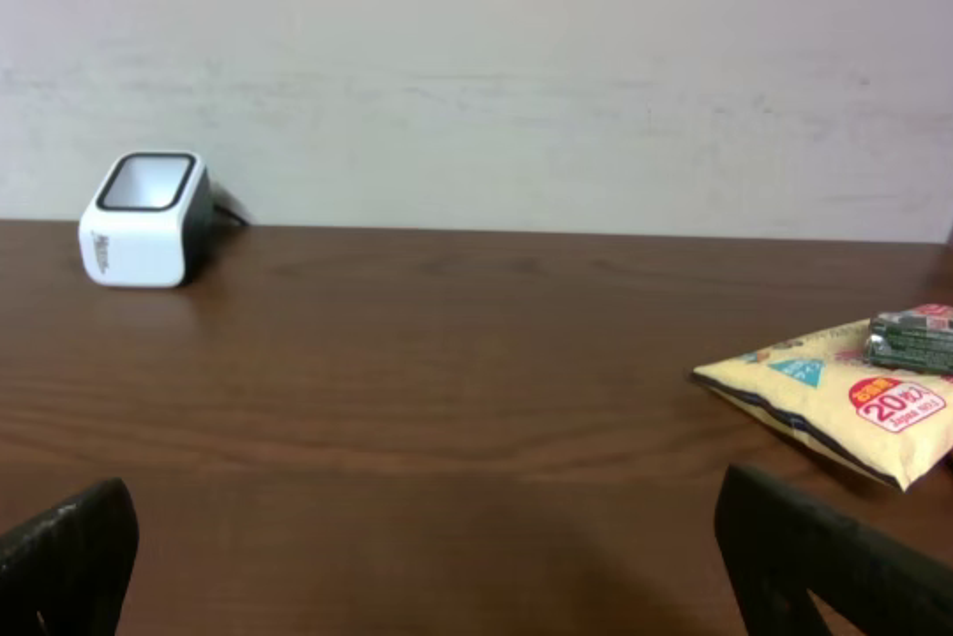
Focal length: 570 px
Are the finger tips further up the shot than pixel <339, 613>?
Yes.
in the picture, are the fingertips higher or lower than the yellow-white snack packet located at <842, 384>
In the picture, the fingertips appear lower than the yellow-white snack packet located at <842, 384>.
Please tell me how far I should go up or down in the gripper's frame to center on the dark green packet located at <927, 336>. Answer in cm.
Go 7.2 cm down.
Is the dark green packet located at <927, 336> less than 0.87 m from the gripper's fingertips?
yes
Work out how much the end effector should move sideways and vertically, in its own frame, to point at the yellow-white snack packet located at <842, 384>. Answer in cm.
Move 24.2 cm right and 9.8 cm down.
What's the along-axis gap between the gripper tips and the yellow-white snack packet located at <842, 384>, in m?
Something like 0.206 m.
